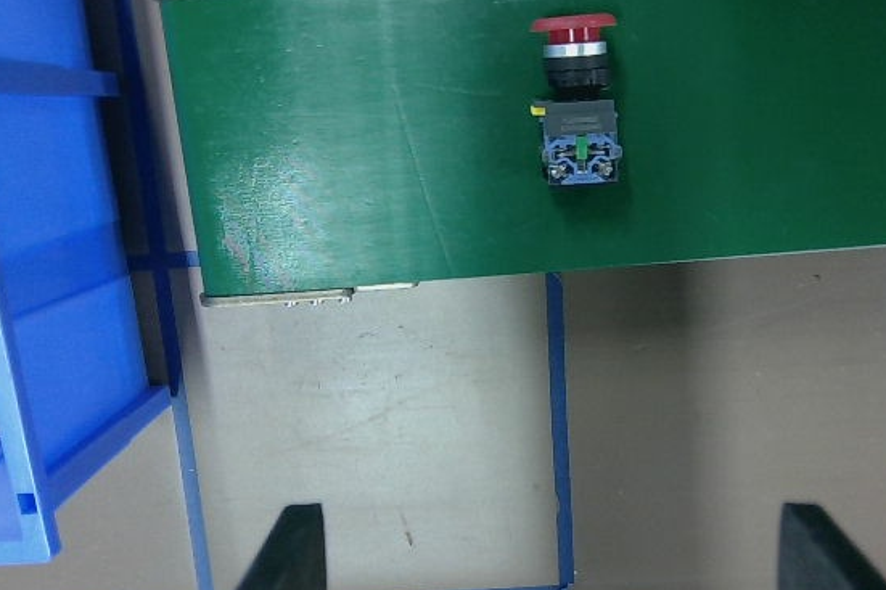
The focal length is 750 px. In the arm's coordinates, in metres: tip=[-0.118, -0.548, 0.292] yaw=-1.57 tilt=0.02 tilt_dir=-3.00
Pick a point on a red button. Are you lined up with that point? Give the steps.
Red button: at (578, 103)
Spot straight below the gripper: (523, 279)
Gap right in the picture ~ 0.026 m
Gap up in the picture ~ 0.100 m
Picture right, in the arm's axes = (cos(yaw), sin(yaw)) = (cos(-1.57), sin(-1.57)) = (0.001, -1.000)
Picture up, in the arm's axes = (-sin(yaw), cos(yaw)) = (1.000, 0.001)
Move = gap right * picture right + gap up * picture up = 0.026 * (0.001, -1.000) + 0.100 * (1.000, 0.001) = (0.100, -0.026) m
Target = tip + move = (-0.118, -0.548) + (0.100, -0.026) = (-0.018, -0.574) m
Distance to move = sqrt(0.100**2 + (-0.026)**2) = 0.103 m
Lined up (within 0.02 m)? 0.103 >= 0.02, so no
